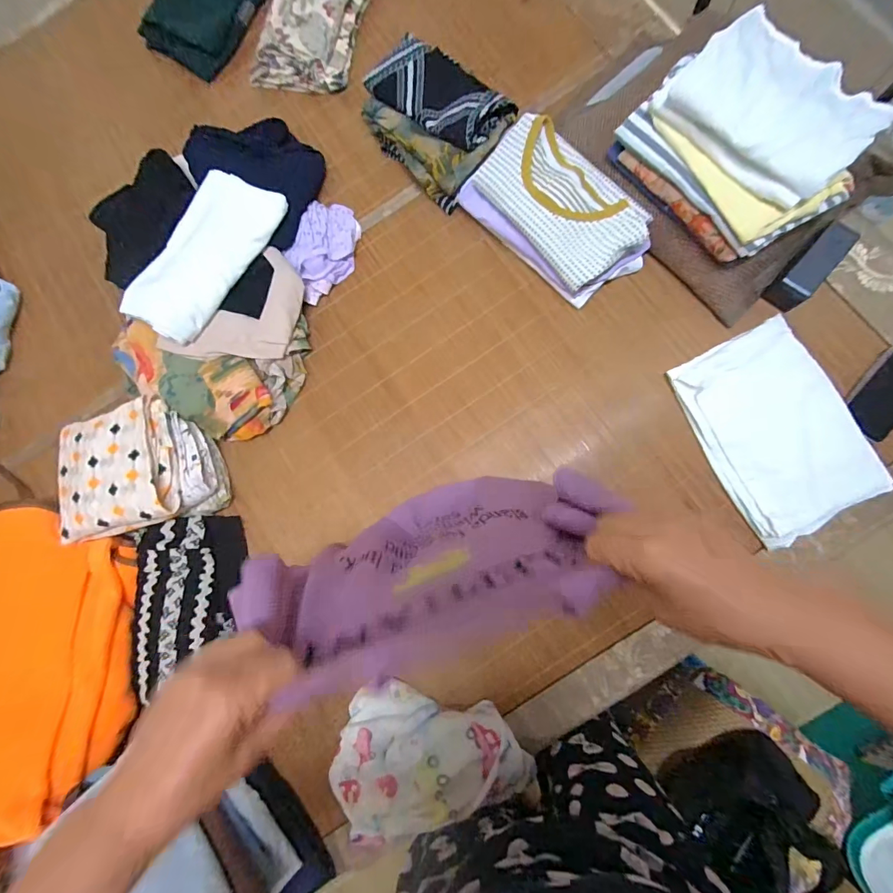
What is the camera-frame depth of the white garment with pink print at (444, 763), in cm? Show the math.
Edges: (328, 769), (535, 769)
True span across the line of sight ≈ 30.2 cm
Span in the image = 535 − 328 = 207 px
Focal length ≈ 410 px
Depth = focal length × true span ÷ span in the image = 410 × 30.2 ÷ 207 = 59.8 cm
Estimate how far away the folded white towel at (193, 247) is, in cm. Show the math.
Edges: (268, 190), (161, 339)
True span across the line of sight ≈ 30.0 cm
Span in the image = √((268 − 161)² + (339 − 190)²) = 183 px
Depth = focal length × true span ÷ span in the image = 410 × 30.0 ÷ 183 = 67.2 cm
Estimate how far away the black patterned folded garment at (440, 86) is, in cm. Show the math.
Edges: (383, 60), (488, 137)
True span across the line of sight ≈ 22.0 cm
Span in the image = √((488 − 383)² + (137 − 60)²) = 130 px
Depth = focal length × true span ÷ span in the image = 410 × 22.0 ÷ 130 = 69.4 cm
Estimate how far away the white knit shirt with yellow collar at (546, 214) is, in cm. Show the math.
Edges: (507, 131), (644, 255)
True span across the line of sight ≈ 29.1 cm
Span in the image = √((644 − 507)² + (255 − 131)²) = 185 px
Depth = focal length × true span ÷ span in the image = 410 × 29.1 ÷ 185 = 64.5 cm
